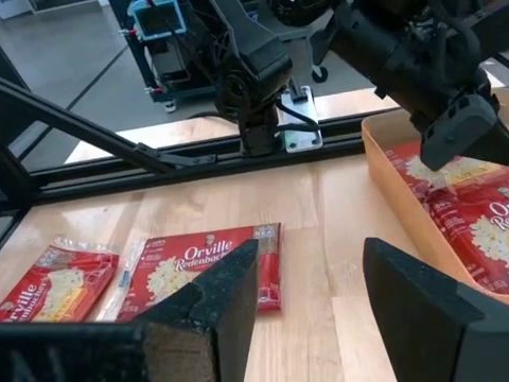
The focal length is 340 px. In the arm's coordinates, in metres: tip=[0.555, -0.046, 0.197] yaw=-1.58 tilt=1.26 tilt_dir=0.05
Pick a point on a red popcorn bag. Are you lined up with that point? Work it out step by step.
Red popcorn bag: pixel (177, 256)
Going straight down, the gripper lands: below the picture
Offset right in the picture ≈ -0.153 m
Offset up in the picture ≈ 0.169 m
Picture right, in the arm's axes = (cos(yaw), sin(yaw)) = (cos(-1.58), sin(-1.58)) = (-0.009, -1.000)
Picture up, in the arm's axes = (-sin(yaw), cos(yaw)) = (1.000, -0.009)
Move = offset right · picture right + offset up · picture up = -0.153 · (-0.009, -1.000) + 0.169 · (1.000, -0.009) = (0.170, 0.151) m
Target = tip + move = (0.555, -0.046) + (0.170, 0.151) = (0.725, 0.105) m
Distance to move = √(0.170² + 0.151²) = 0.227 m
Lined up (within 0.02 m)? 0.227 ≥ 0.02, so no
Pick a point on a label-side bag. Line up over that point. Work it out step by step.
Label-side bag: pixel (55, 293)
Going straight down, the gripper lands: below the picture
Offset right in the picture ≈ -0.279 m
Offset up in the picture ≈ 0.136 m
Picture right, in the arm's axes = (cos(yaw), sin(yaw)) = (cos(-1.58), sin(-1.58)) = (-0.009, -1.000)
Picture up, in the arm's axes = (-sin(yaw), cos(yaw)) = (1.000, -0.009)
Move = offset right · picture right + offset up · picture up = -0.279 · (-0.009, -1.000) + 0.136 · (1.000, -0.009) = (0.139, 0.278) m
Target = tip + move = (0.555, -0.046) + (0.139, 0.278) = (0.694, 0.232) m
Distance to move = √(0.139² + 0.278²) = 0.311 m
Lined up to begin with (within 0.02 m)? 0.311 ≥ 0.02, so no
